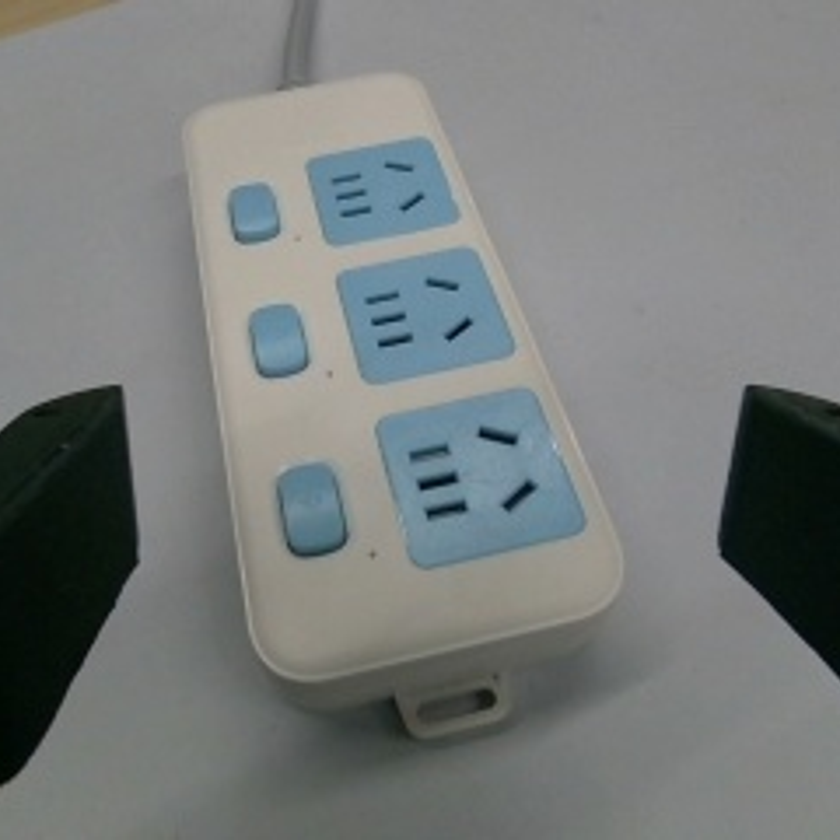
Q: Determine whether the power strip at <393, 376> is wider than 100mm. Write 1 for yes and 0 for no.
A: 0
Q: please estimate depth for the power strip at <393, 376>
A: 16.1cm
